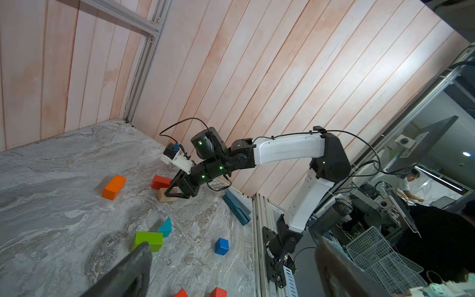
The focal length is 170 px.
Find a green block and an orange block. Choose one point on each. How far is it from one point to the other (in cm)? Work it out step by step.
Green block: at (154, 237), depth ≈ 39.1 cm
Orange block: at (112, 188), depth ≈ 42.9 cm
Gap across the image ≈ 16.1 cm
Depth gap = 42.9 - 39.1 = 3.8 cm
Total distance = √(gap across the image² + depth gap²) = √(16.1² + 3.8²) = 16.5 cm
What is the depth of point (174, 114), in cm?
77.4
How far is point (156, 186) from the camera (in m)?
0.539
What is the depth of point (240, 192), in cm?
84.6
